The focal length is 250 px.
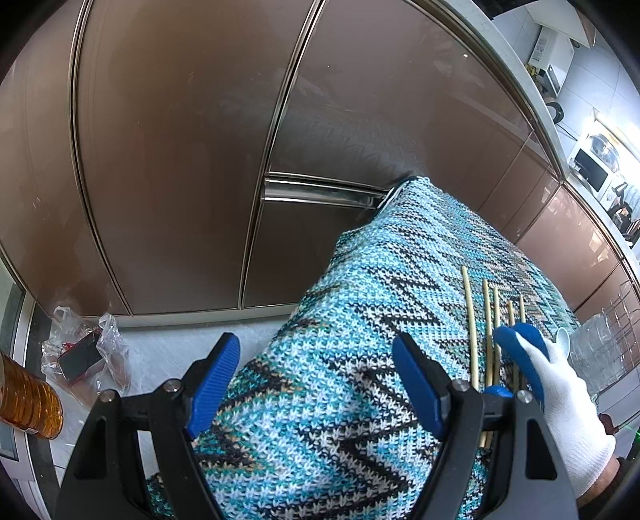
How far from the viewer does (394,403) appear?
12.0cm

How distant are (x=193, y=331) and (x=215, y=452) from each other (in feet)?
1.810

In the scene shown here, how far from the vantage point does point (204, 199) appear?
295 mm

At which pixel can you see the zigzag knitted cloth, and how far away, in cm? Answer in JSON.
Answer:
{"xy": [360, 320], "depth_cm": 15.0}

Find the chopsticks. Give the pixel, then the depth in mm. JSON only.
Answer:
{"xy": [470, 320], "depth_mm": 186}

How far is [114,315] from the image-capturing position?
0.395 metres

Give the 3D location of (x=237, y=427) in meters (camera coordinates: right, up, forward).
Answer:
(-0.035, -0.070, 0.089)

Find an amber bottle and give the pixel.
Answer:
(24, 404)

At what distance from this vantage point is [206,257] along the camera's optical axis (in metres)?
0.377

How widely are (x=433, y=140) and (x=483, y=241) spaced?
18.2 cm

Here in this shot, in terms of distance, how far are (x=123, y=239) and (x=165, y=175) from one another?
13.2 cm

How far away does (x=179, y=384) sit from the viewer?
0.069 m

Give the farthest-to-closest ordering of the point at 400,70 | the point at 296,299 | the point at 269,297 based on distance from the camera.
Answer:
the point at 296,299 > the point at 269,297 > the point at 400,70

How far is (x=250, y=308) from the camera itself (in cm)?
55.0

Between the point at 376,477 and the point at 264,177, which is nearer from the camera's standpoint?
the point at 376,477

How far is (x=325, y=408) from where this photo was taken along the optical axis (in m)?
0.107

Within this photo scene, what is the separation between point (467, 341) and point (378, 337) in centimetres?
9.1

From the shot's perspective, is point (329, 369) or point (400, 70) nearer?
point (329, 369)

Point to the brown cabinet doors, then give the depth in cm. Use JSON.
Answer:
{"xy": [180, 159], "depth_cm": 23.7}

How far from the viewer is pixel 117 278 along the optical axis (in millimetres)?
331

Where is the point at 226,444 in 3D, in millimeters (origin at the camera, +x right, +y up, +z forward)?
(-39, -74, 80)

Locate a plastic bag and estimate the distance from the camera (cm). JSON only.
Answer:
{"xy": [117, 360], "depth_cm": 36.3}
